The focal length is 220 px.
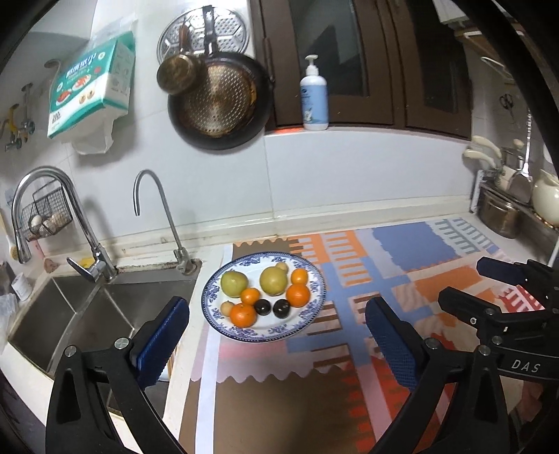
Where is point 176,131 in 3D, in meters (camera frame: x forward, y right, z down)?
(0.396, -0.221, -0.233)

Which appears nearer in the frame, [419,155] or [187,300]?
[187,300]

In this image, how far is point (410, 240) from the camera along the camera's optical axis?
0.459 metres

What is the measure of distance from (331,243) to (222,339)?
32.0 cm

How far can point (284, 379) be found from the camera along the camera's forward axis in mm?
234

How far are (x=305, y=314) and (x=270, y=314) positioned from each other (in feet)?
0.190

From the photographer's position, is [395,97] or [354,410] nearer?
[354,410]

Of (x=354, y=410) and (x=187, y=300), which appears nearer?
(x=354, y=410)

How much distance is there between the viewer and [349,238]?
494 mm

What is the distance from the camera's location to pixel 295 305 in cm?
32.7

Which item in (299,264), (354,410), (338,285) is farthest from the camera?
(299,264)

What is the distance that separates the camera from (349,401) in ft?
0.629

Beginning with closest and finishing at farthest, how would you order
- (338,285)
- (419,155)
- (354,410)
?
(354,410) < (338,285) < (419,155)

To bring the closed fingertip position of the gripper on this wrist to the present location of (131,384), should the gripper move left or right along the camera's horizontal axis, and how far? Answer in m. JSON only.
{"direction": "left", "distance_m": 0.045}

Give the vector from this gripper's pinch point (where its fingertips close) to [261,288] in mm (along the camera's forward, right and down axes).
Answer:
(252, -28, 59)

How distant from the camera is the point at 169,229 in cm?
52.6

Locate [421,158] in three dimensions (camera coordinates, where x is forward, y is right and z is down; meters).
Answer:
(0.469, 0.401, -0.220)

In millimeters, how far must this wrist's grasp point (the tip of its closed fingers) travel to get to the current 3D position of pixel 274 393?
182

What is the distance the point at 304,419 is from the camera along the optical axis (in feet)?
0.593

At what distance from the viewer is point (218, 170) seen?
18.25 inches

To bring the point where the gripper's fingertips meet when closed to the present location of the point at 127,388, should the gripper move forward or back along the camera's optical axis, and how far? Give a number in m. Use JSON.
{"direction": "back", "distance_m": 0.089}

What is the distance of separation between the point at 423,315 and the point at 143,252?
27.04 inches

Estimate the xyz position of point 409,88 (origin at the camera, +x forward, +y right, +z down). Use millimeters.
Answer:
(420, 383, -430)

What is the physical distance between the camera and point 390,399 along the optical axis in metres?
0.179

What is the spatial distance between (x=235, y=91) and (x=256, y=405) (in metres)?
0.508

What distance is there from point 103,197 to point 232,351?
543 millimetres

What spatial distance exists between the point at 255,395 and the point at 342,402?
108 mm
